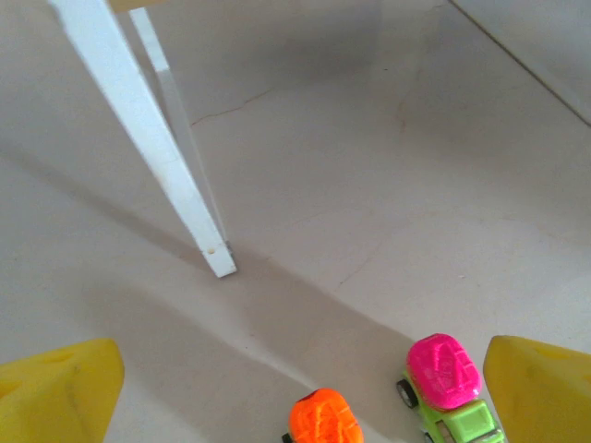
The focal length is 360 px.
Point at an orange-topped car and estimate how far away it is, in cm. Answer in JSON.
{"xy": [324, 421], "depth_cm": 14.2}
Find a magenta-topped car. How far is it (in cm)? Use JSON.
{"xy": [444, 373], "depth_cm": 15.0}
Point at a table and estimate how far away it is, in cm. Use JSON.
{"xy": [155, 142], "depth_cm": 11.9}
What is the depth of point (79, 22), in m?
0.08
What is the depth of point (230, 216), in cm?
23.4
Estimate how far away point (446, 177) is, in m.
0.24
